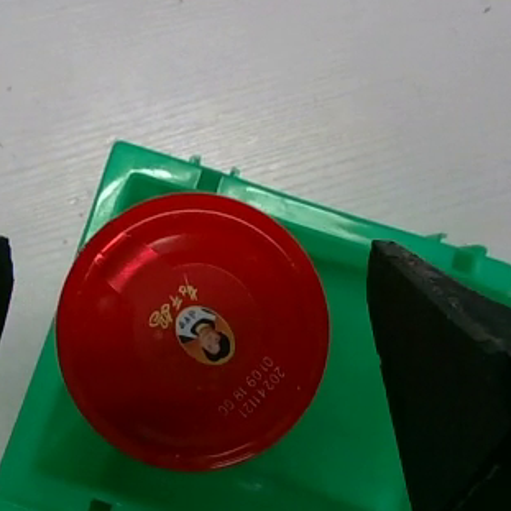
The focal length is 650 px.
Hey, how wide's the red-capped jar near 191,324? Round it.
6 cm
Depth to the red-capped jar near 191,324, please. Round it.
15 cm
